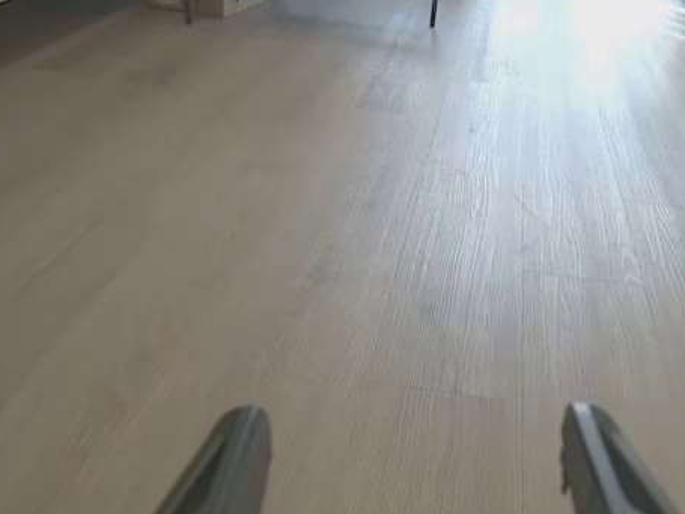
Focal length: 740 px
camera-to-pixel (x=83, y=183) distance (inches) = 52
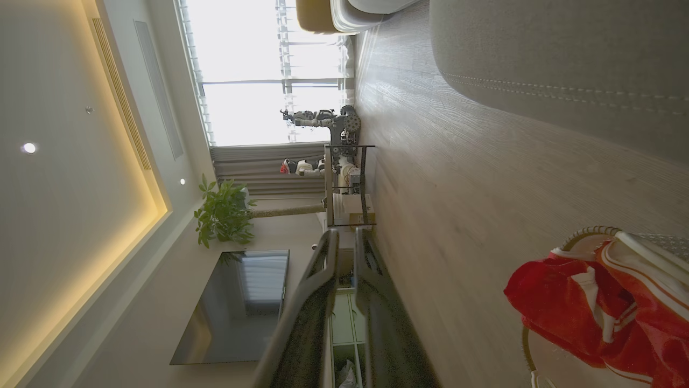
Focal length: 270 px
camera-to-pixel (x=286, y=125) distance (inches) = 158
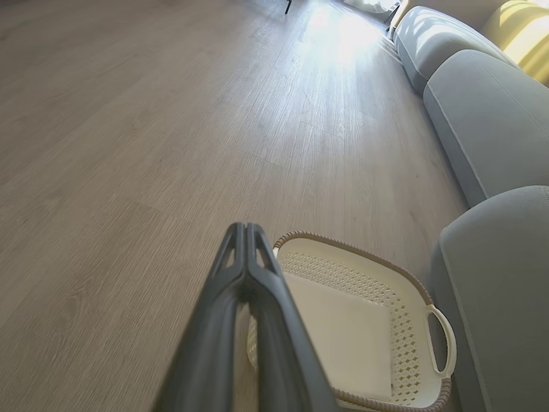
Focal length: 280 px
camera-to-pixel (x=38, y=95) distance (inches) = 27
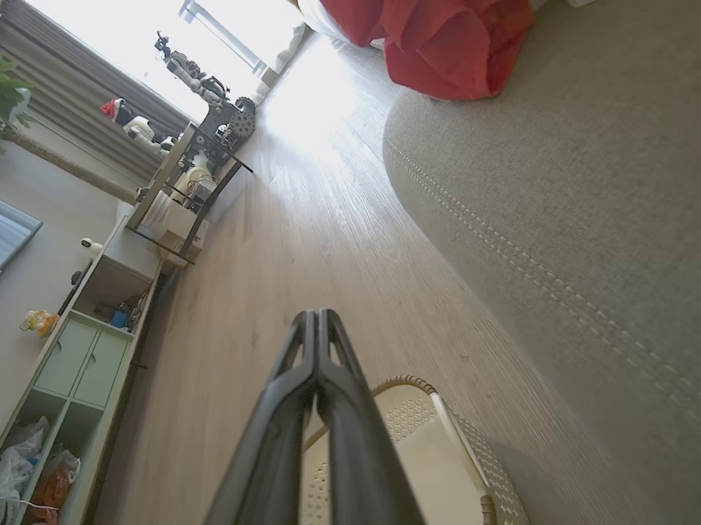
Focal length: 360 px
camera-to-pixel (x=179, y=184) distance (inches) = 115
